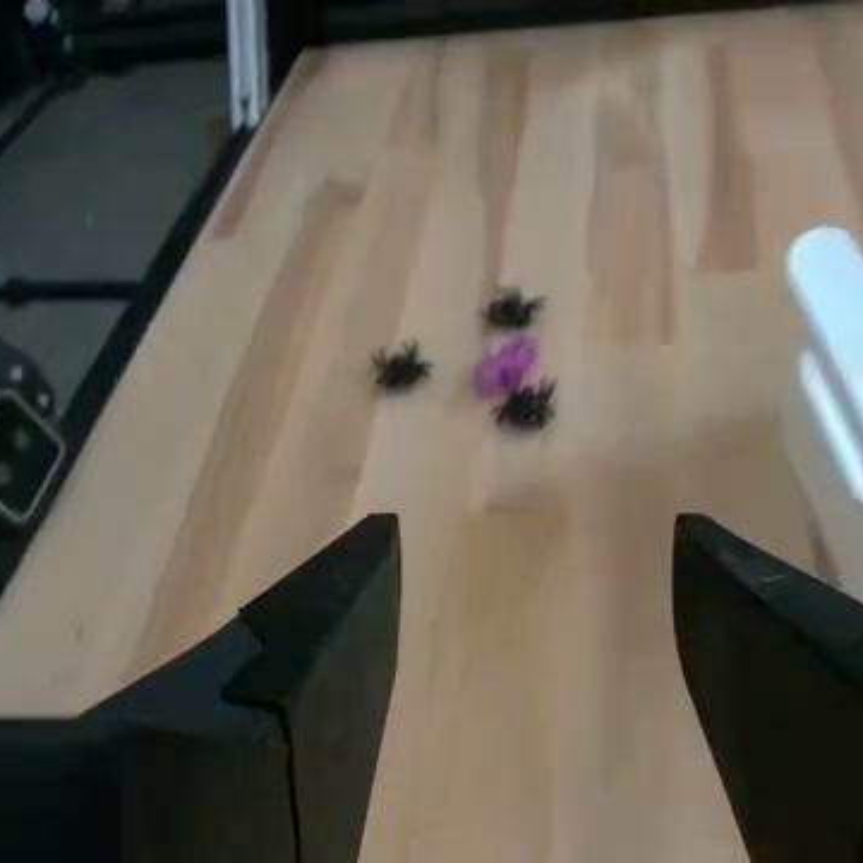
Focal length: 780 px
**Question:** Report the distance the tiny black spider at (403,367) lies ahead of the fingertips along the gripper's heading. Roughly is fine.
**Answer:** 10 inches

**Question:** In the left-right direction, how far is the tiny black spider at (403,367) from the fingers? Roughly is fine.
**Answer:** left 2 inches

